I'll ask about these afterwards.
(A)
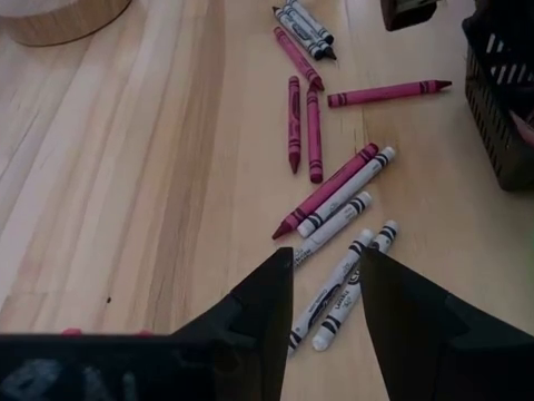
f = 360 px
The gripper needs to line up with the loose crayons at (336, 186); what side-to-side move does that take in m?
Approximately 0.014 m right.
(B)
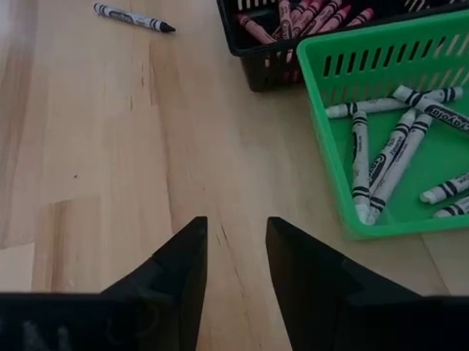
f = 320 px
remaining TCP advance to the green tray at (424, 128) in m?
About 0.094 m along the axis.
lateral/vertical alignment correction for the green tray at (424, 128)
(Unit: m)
Approximately 0.119 m right and 0.019 m up.
